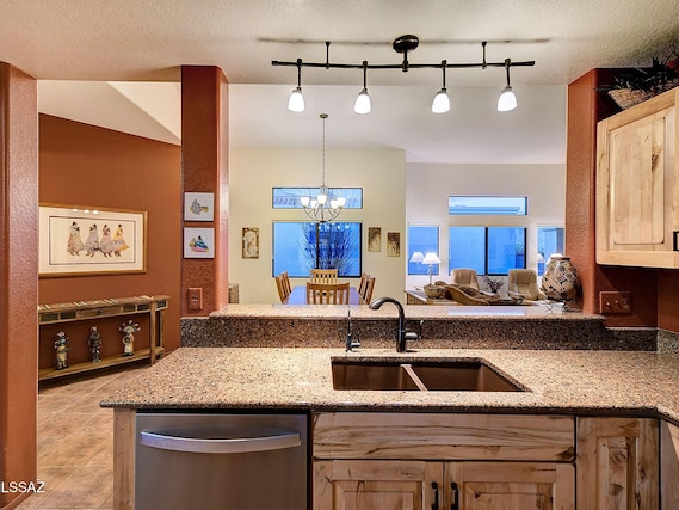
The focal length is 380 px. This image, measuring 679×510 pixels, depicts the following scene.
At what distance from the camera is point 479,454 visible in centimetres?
125

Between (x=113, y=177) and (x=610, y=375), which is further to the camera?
(x=113, y=177)

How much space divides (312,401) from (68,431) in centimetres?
258

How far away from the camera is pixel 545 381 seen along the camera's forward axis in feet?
4.82

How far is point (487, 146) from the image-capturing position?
20.5ft

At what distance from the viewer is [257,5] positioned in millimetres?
1503

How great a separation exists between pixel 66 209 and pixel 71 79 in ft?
6.76

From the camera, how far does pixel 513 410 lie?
4.11ft

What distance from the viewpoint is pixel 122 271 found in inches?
163

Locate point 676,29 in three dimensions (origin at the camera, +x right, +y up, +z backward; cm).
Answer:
(145, 97, -170)

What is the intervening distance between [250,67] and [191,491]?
1945mm

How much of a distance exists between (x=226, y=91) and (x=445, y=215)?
6.40 meters

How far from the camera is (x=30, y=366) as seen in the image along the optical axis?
2.06m

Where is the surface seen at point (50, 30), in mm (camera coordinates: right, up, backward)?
(-1279, 993, -1619)

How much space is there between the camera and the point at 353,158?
6360 mm

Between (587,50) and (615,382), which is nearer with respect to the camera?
(615,382)

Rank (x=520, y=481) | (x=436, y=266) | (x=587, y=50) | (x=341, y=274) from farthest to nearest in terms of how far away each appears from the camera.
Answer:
(x=436, y=266)
(x=341, y=274)
(x=587, y=50)
(x=520, y=481)

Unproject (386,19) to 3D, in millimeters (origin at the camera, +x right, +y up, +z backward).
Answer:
(196, 1005, -1628)

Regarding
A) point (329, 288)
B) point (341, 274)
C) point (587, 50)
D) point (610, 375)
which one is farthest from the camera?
point (341, 274)

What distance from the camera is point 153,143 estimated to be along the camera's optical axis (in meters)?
4.36

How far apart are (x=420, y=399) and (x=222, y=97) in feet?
5.88

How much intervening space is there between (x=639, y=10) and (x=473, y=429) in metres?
1.75
